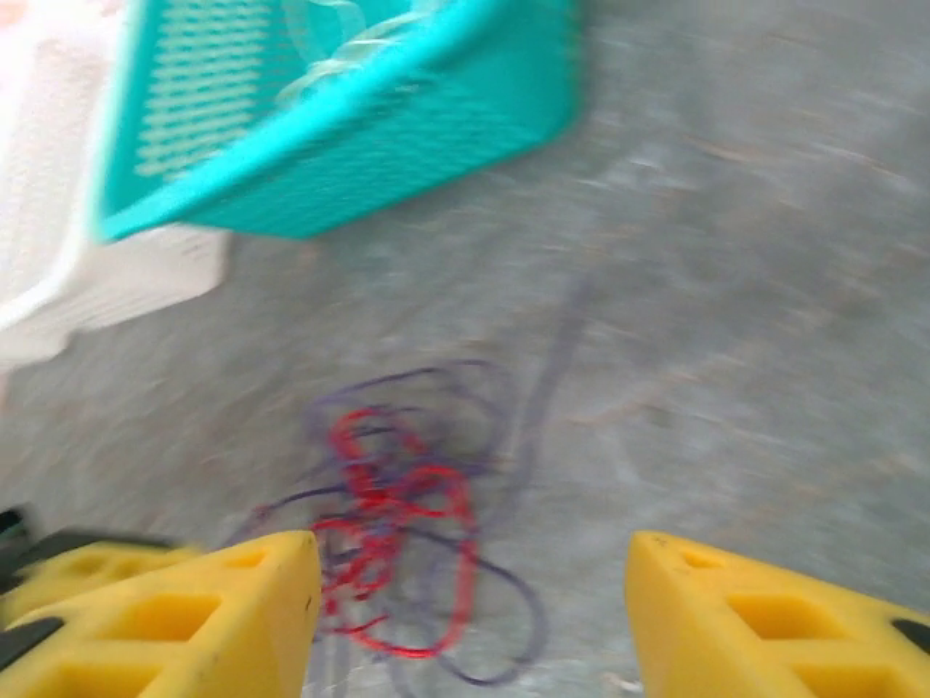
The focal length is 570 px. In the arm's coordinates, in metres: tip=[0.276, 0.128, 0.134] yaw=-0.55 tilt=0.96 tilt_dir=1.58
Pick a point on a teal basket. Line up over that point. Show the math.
Teal basket: pixel (438, 118)
Spot straight below the gripper: (696, 542)
Offset right in the image ≈ -0.057 m
Offset up in the image ≈ 0.152 m
Image right, in the arm's axes = (cos(yaw), sin(yaw)) = (cos(-0.55), sin(-0.55)) = (0.853, -0.523)
Image up, in the arm's axes = (-sin(yaw), cos(yaw)) = (0.523, 0.853)
Move = offset right * image right + offset up * image up = -0.057 * (0.853, -0.523) + 0.152 * (0.523, 0.853) = (0.031, 0.159) m
Target = tip + move = (0.276, 0.128) + (0.031, 0.159) = (0.307, 0.287) m
Length of the move = sqrt(0.031^2 + 0.159^2) = 0.162 m
Lined up before the move (within 0.02 m)? 0.162 >= 0.02, so no
